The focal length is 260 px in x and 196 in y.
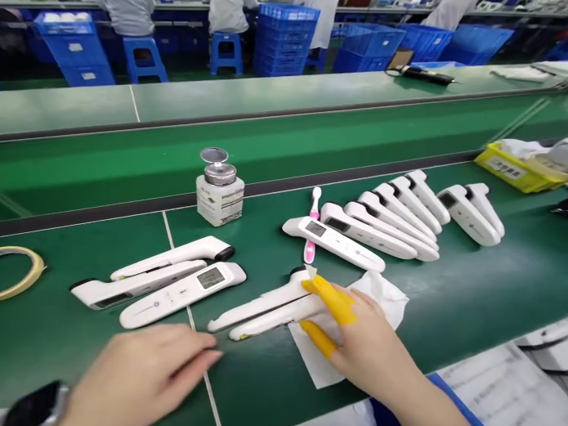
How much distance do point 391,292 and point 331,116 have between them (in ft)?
1.823

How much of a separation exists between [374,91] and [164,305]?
1.082m

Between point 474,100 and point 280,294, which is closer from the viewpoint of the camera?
point 280,294

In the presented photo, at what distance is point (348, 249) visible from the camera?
37.4cm

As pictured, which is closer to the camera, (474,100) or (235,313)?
(235,313)

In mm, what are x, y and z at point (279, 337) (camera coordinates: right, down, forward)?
(-6, 183, 290)

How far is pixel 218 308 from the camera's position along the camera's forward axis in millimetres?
300

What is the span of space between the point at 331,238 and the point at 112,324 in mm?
309

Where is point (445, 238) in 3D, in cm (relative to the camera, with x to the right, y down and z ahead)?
(25.4, 5.3, 47.1)

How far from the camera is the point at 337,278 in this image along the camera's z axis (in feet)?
1.203

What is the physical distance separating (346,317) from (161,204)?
329 mm

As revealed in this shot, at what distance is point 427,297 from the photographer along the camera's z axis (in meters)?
0.376

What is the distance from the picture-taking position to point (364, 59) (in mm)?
3034

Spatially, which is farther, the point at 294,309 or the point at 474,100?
the point at 474,100

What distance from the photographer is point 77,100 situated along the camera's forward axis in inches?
23.93

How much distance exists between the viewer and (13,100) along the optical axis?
564 mm

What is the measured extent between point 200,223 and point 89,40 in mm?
2673

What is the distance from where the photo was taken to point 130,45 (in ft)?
6.133

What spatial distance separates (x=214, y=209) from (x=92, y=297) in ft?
0.635

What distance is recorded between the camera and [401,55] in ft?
10.180

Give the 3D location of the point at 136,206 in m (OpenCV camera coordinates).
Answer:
(-0.245, -0.014, 0.391)
